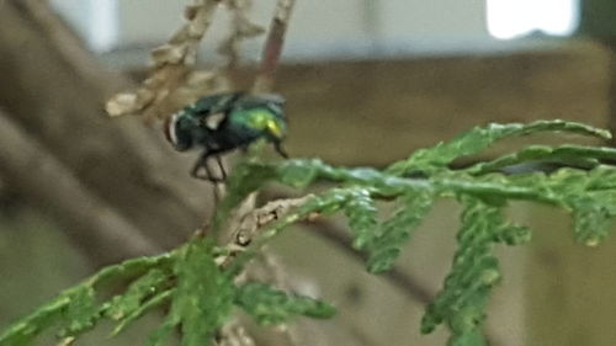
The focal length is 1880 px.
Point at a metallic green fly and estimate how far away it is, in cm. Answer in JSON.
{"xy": [227, 127], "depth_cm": 15.4}
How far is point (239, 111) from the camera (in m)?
0.15
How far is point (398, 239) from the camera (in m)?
0.14
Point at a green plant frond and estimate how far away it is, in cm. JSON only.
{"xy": [483, 143], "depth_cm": 15.0}
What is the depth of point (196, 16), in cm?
17.2
